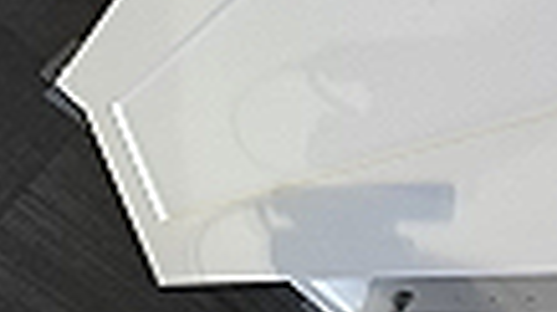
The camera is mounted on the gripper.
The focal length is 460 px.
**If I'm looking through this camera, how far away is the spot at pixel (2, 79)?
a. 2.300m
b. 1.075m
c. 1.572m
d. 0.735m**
d

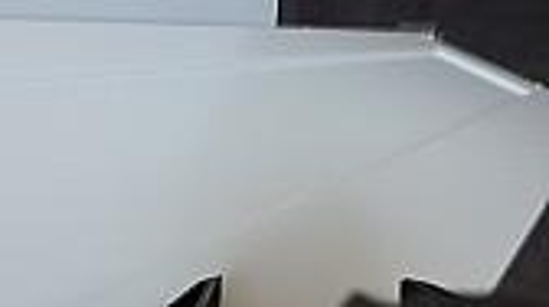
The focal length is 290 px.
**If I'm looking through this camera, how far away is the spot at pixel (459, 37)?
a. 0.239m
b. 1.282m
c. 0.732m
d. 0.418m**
c

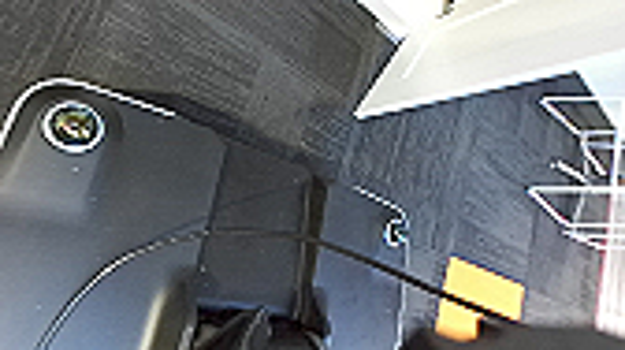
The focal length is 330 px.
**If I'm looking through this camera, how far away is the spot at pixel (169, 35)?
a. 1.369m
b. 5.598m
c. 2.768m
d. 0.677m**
d

